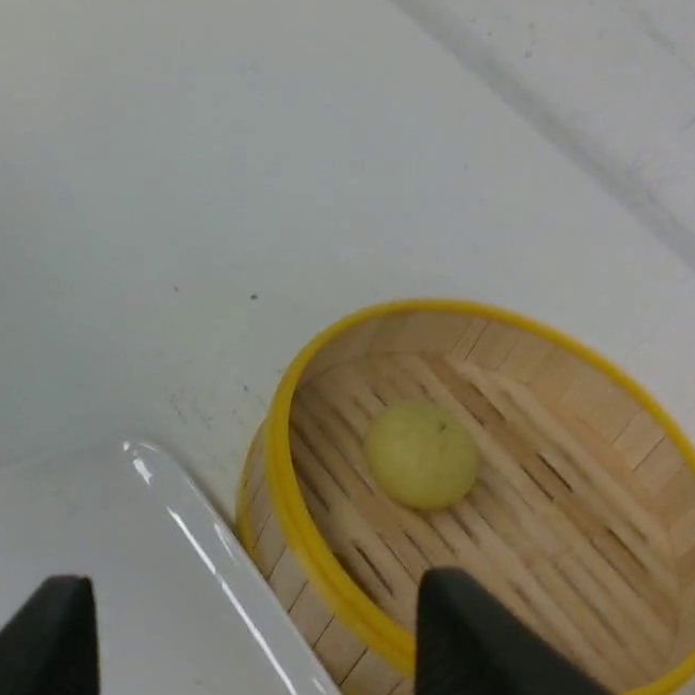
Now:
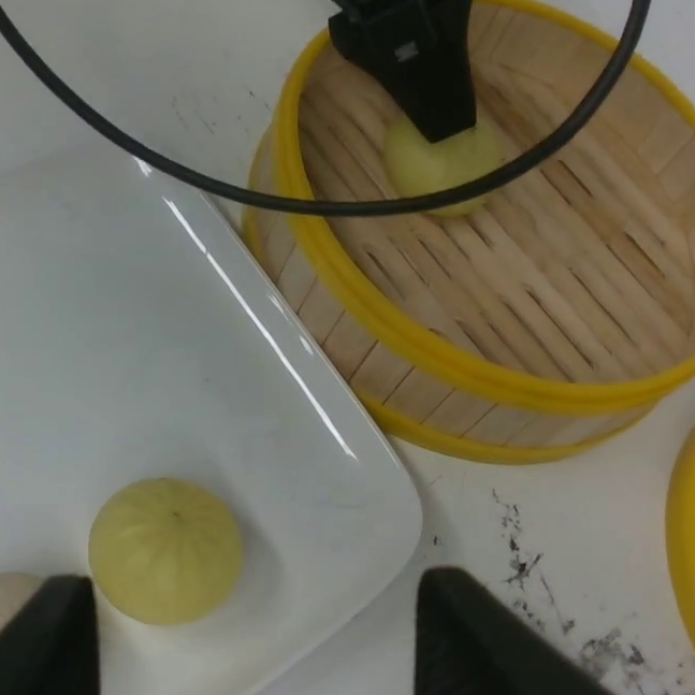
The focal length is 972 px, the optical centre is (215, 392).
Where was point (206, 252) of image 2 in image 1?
[200, 547]
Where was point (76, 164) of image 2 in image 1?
[77, 460]
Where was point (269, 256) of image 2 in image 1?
[261, 554]
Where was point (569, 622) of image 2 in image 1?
out of view
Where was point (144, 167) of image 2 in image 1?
[142, 462]
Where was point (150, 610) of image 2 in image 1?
out of view
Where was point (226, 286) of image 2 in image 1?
[218, 581]
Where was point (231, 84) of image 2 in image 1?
[226, 379]
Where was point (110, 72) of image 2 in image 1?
[112, 369]
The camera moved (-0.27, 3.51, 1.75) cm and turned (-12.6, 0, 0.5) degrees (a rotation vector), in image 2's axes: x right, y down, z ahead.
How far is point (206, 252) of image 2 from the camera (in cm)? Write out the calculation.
In image 1: (200, 547)
Lens distortion: small
With the camera's turn undone = (200, 547) rotated by (12.6, 0, -0.5) degrees = (201, 332)
Parallax in y = 332 - 252 = 80 px
Pixels from centre = 332 - 392 = -60 px
Depth = (focal length · move down - pixels from centre · move ahead) / parallax = (972 · 3.51 - (-60) · 1.75) / 80 = (3411.72 - (-105)) / 80 = 3516.72 / 80 = 44.0 cm
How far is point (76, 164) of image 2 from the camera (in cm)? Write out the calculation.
In image 1: (77, 460)
Lens distortion: small
With the camera's turn undone = (77, 460) rotated by (12.6, 0, -0.5) degrees = (75, 246)
Parallax in y = 246 - 164 = 82 px
Pixels from centre = 246 - 392 = -146 px
Depth = (focal length · move down - pixels from centre · move ahead) / parallax = (972 · 3.51 - (-146) · 1.75) / 82 = (3411.72 - (-255.5)) / 82 = 3667.22 / 82 = 44.7 cm
